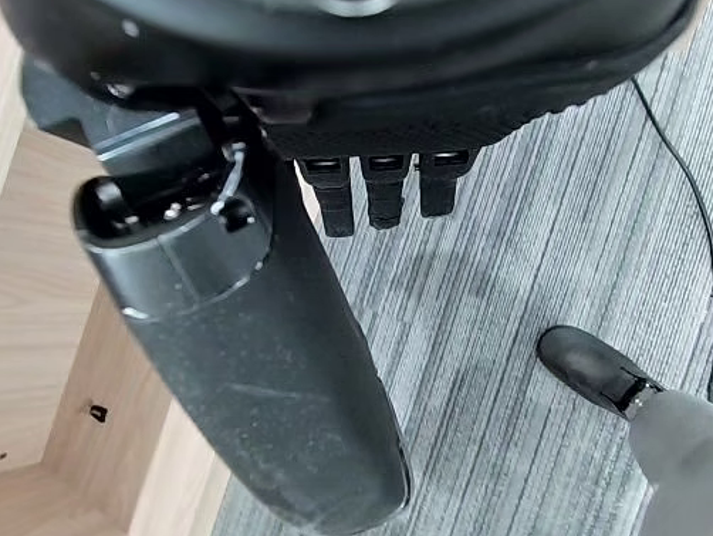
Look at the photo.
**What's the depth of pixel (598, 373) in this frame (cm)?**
It's about 54.0 cm away.

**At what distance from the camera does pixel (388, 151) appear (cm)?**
About 7.9 cm.

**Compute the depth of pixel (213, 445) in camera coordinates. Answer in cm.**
Maybe 8.3 cm.

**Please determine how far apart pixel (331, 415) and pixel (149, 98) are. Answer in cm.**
Somewhere around 6.3 cm.

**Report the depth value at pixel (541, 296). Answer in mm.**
I'd estimate 594 mm.

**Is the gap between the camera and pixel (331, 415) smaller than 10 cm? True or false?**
True

